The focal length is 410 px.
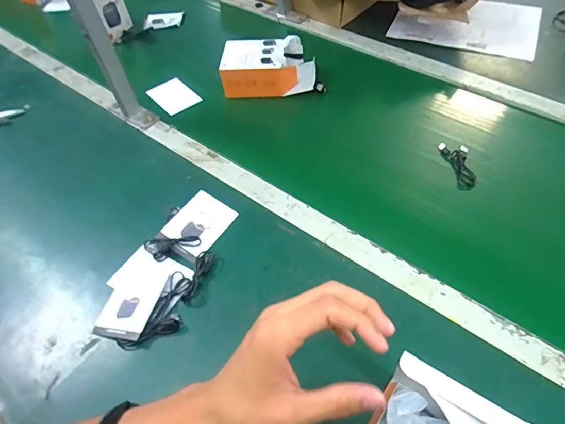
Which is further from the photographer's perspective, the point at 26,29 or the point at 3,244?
the point at 26,29

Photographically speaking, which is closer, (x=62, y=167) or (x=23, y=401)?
(x=23, y=401)

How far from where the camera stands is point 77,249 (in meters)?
0.575

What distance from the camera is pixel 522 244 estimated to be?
2.495ft

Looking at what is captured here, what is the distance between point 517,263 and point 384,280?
409mm

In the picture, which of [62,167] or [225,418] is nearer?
[225,418]

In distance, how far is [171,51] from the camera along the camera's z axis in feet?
3.076

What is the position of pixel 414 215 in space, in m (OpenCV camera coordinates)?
(0.273, 0.008, 0.826)

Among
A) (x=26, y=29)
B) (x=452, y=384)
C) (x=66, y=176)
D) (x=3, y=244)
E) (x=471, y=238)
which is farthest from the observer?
(x=26, y=29)

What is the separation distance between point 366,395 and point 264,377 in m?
0.071

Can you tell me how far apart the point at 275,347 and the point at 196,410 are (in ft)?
0.263

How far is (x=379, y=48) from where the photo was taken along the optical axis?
82.1cm

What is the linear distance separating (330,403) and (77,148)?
0.621 meters

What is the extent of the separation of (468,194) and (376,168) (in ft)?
0.615

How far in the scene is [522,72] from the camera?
0.751 m

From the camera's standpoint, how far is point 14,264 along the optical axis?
56.7cm

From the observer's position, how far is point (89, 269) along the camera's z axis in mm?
552

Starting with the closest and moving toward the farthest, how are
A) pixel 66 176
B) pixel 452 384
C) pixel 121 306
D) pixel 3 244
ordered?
pixel 452 384, pixel 121 306, pixel 3 244, pixel 66 176

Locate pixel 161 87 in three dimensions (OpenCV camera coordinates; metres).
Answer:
(-0.238, -0.245, 0.815)

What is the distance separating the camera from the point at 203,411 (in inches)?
11.67

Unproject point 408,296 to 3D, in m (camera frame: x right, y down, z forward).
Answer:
(0.156, 0.104, 0.497)

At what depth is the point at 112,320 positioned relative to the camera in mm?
503

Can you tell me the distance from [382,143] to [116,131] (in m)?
0.495
